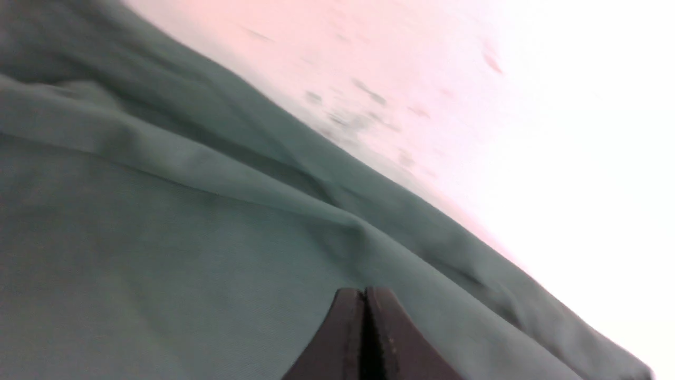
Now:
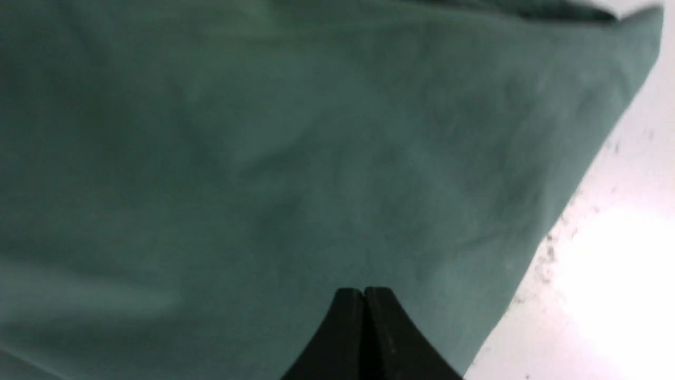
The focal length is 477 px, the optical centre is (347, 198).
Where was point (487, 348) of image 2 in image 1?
hidden
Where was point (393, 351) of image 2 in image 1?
on the gripper
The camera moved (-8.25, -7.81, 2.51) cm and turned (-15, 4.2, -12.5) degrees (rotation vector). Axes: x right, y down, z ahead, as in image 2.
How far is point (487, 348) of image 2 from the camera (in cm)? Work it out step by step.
Match in image 1: hidden, so can't triangulate
Estimated depth ≈ 22.6 cm
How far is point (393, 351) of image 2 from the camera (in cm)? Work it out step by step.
Match in image 1: it moves with the camera, so can't triangulate
Estimated depth ≈ 8.4 cm
